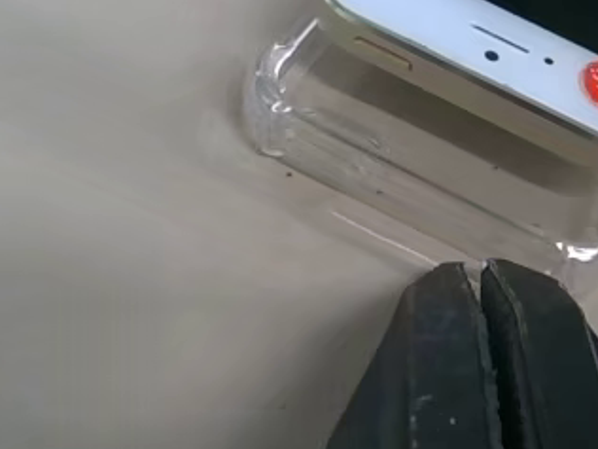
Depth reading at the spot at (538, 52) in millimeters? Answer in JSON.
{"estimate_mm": 106}
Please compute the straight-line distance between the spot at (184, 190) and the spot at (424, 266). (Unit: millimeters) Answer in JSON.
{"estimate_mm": 36}
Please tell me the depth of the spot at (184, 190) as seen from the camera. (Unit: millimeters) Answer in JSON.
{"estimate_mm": 110}
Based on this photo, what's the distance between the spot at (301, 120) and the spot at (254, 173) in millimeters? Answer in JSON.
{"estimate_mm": 11}
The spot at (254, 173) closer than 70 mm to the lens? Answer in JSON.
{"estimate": false}
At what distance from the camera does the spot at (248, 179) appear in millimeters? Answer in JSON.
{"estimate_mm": 112}
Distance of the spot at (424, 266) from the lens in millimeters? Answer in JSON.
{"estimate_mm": 109}
